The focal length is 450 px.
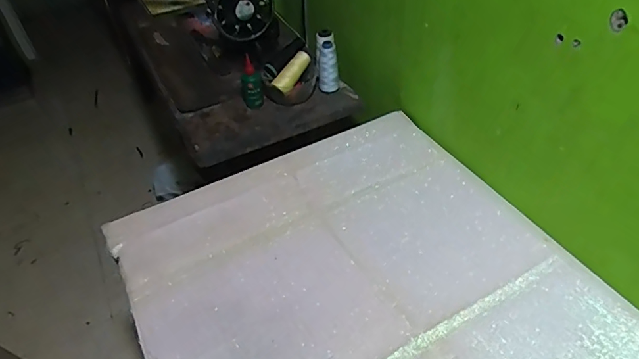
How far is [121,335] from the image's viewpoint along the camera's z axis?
4.922 ft

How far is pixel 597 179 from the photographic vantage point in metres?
0.61

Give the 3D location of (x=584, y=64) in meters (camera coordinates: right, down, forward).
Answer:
(0.329, -0.142, 0.559)

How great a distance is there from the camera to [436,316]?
62.3 centimetres

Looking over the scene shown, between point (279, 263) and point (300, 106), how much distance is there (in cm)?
44.8

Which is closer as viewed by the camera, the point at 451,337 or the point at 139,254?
the point at 451,337

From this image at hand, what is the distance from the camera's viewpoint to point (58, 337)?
152.0 centimetres

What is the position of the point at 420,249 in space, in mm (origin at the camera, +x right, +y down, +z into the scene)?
(159, 110, 709)

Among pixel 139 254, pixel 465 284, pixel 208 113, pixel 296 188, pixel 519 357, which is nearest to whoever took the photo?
pixel 519 357

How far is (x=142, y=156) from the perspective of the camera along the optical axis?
223.0 cm

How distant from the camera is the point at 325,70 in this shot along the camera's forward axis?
101.8cm

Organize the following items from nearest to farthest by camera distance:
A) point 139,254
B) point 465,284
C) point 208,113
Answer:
point 465,284 < point 139,254 < point 208,113

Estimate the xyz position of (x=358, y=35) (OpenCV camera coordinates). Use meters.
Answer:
(0.092, -0.338, 1.059)

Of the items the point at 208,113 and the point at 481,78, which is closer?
the point at 481,78

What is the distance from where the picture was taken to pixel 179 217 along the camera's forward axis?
0.78 metres

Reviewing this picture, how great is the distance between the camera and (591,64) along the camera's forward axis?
0.55 m

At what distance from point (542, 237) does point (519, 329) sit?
0.17 metres

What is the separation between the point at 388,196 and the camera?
2.589 feet

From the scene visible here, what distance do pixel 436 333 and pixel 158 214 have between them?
0.49 meters

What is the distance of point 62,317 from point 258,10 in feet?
4.19

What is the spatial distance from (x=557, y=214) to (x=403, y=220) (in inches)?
9.15

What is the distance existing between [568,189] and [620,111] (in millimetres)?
146
